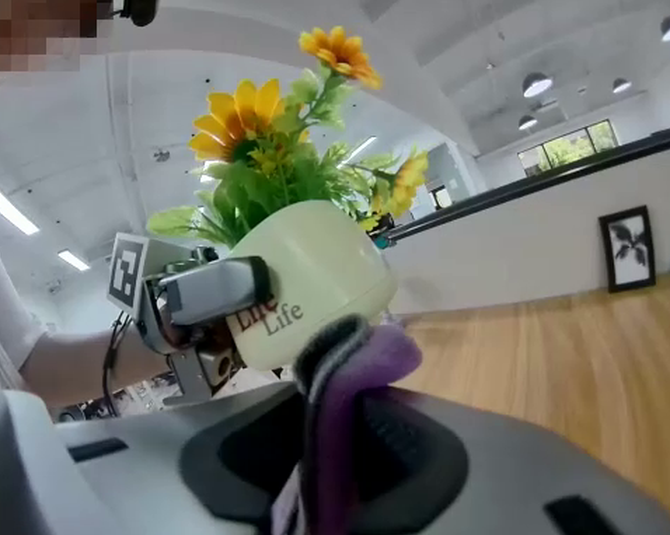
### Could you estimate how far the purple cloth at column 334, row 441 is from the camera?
83 millimeters

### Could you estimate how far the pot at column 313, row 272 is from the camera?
104 millimeters

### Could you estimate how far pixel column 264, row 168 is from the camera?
129 millimeters

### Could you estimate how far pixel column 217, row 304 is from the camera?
98 millimeters

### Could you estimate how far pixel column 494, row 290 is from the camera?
442 millimeters

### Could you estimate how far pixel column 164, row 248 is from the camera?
143 millimeters

